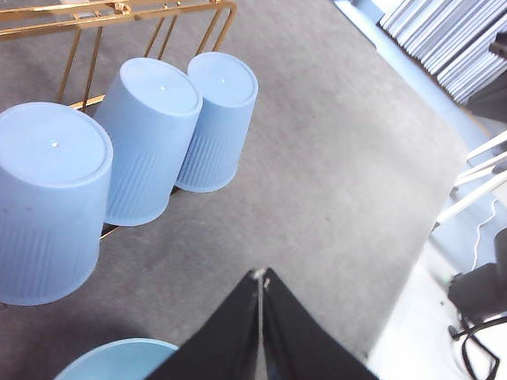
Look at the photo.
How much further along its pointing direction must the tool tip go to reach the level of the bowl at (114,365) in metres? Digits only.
0.101
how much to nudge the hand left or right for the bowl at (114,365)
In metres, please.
0.097 left
